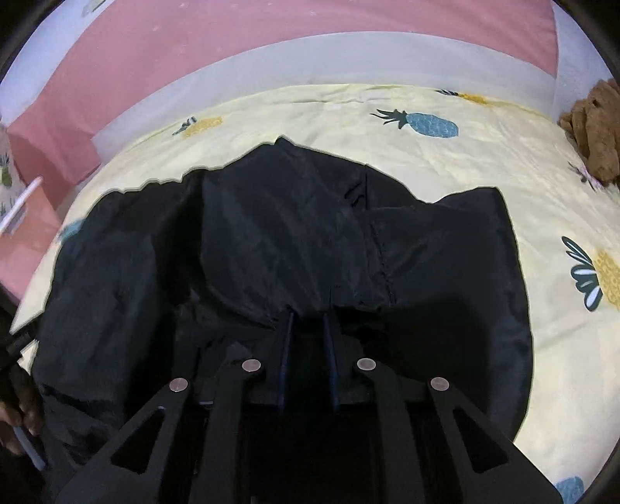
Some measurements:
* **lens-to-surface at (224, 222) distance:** 15.7 centimeters.
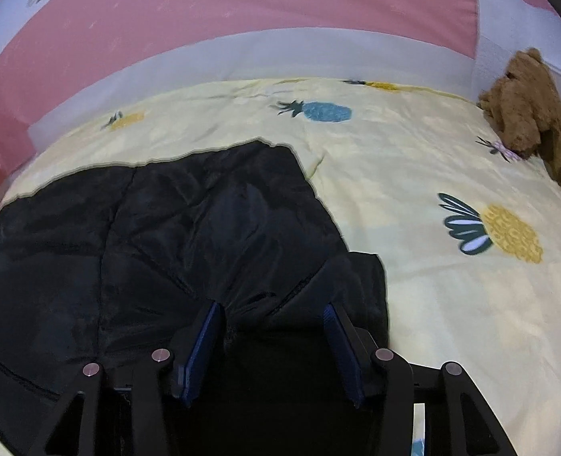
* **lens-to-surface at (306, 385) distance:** 10.8 centimeters.
